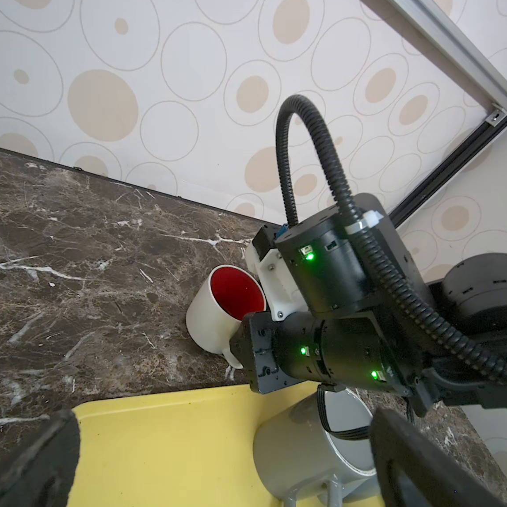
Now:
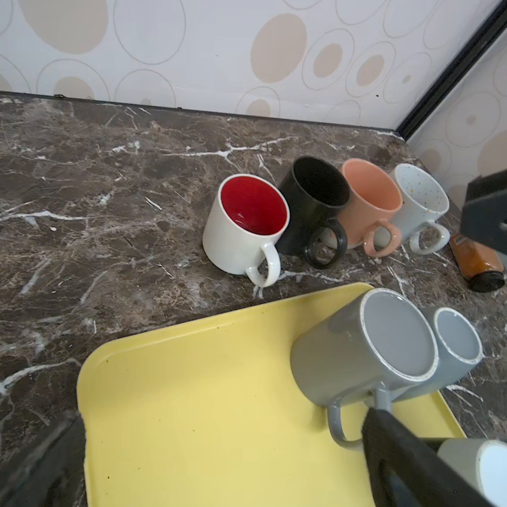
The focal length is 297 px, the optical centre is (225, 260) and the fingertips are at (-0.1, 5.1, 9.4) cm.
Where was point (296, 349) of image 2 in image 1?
[259, 436]
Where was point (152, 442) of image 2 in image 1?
out of view
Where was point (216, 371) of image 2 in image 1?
[183, 447]
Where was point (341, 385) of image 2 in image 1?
[298, 476]
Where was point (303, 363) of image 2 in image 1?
[264, 451]
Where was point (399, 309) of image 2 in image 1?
[353, 406]
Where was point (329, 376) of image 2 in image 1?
[288, 466]
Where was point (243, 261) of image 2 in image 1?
[220, 341]
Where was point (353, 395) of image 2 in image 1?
[308, 488]
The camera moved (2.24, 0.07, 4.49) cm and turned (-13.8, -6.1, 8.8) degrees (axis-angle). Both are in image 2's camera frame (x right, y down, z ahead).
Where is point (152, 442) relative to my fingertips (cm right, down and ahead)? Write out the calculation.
In image 1: out of view, so can't triangulate
Estimated depth ≈ 25.2 cm
Right of the camera ≈ -6.2 cm
Down from the camera ≈ 14.5 cm
From the fingertips = (right, down, depth) − fingertips = (-6.2, 14.5, 25.2) − (-0.1, 5.1, 9.4) = (-6.1, 9.4, 15.8) cm
If I closed now, would that point be between the fingertips? no
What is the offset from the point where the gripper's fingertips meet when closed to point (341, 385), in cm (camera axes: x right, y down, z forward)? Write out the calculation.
In image 1: (298, 476)
Lens distortion: small, but non-square pixels can throw off triangulation
Estimated depth ≈ 26.8 cm
Right of the camera ≈ 10.5 cm
Down from the camera ≈ 10.6 cm
From the fingertips = (right, down, depth) − fingertips = (10.5, 10.6, 26.8) − (-0.1, 5.1, 9.4) = (10.6, 5.5, 17.4) cm
If I closed now, would that point be between the fingertips? no
